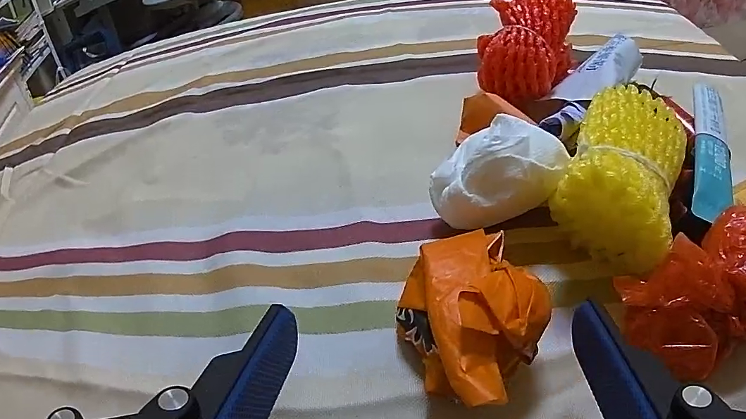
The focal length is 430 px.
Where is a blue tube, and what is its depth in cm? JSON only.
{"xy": [713, 155], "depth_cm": 16.2}
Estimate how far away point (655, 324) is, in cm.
11.9
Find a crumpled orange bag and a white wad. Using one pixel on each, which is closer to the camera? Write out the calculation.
Crumpled orange bag: at (473, 330), depth ≈ 11.3 cm
White wad: at (498, 172), depth ≈ 15.5 cm
Comparison: 11.3 < 15.5
Closer: crumpled orange bag
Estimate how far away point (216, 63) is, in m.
0.33
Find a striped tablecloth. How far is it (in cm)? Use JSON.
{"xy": [145, 184], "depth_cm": 21.8}
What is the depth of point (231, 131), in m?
0.25
